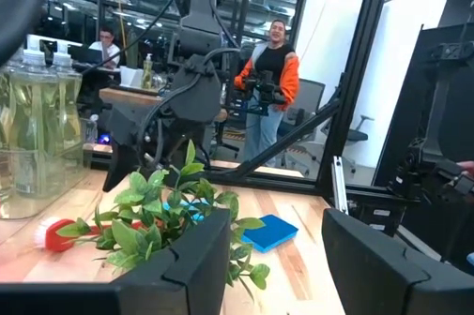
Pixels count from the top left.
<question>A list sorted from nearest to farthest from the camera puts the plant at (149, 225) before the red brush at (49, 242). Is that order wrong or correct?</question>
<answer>correct</answer>
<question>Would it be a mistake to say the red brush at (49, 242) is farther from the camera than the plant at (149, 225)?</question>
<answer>no</answer>
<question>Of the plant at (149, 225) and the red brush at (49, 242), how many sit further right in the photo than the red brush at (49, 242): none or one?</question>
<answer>one</answer>
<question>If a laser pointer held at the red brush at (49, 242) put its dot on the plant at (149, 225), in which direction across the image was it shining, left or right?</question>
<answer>right</answer>
